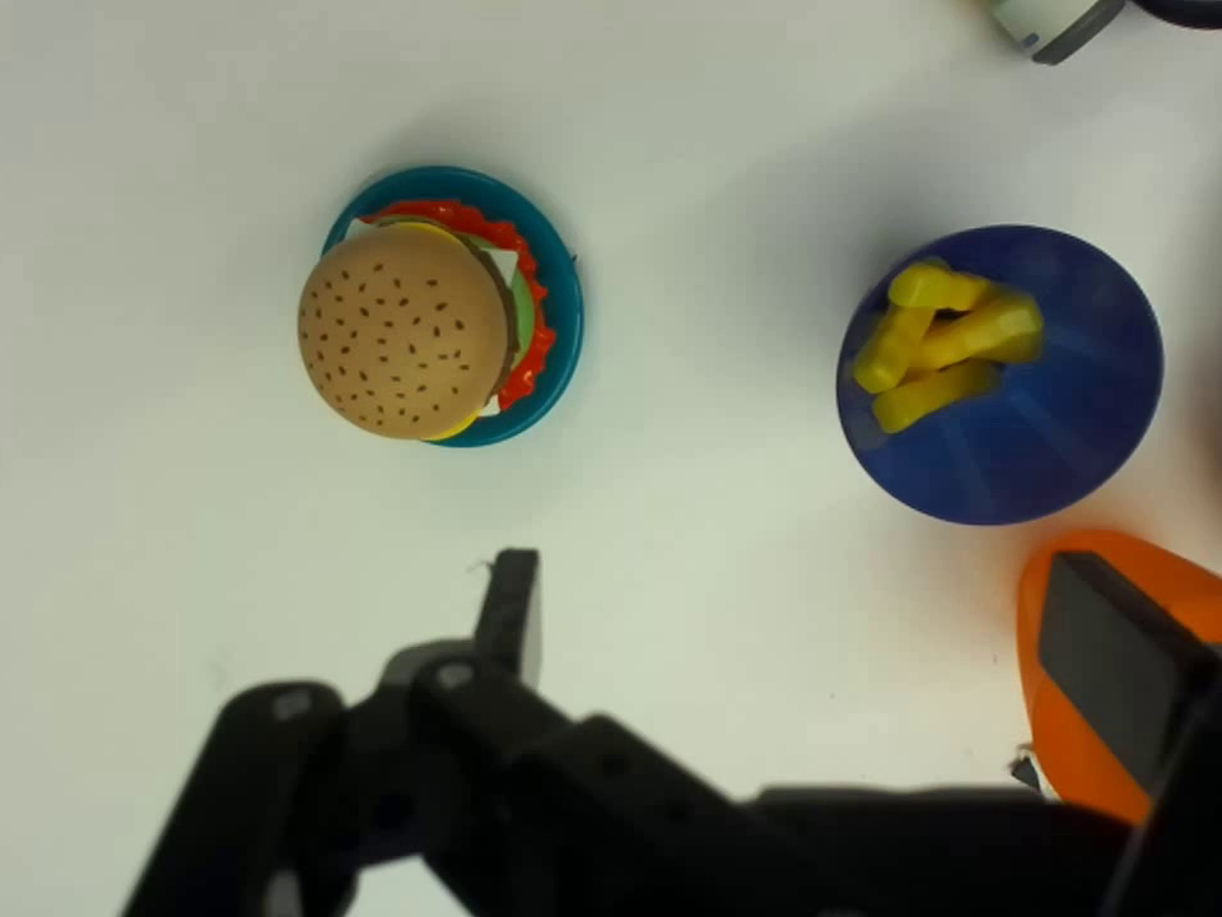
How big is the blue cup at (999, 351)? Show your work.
Physical span ≈ 8.4 cm
Endpoints: (999, 226), (999, 525)
Apparent span = 525 − 226 = 299 px
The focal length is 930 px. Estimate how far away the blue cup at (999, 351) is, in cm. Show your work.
Depth = focal length × physical span ÷ apparent span = 930 × 8.4 ÷ 299 = 26.1 cm
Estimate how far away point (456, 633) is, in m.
0.39
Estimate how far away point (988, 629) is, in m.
0.34
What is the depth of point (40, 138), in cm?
34.8
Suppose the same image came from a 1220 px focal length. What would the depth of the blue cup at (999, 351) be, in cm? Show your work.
Depth = focal length × physical span ÷ apparent span = 1220 × 8.4 ÷ 299 = 34.3 cm
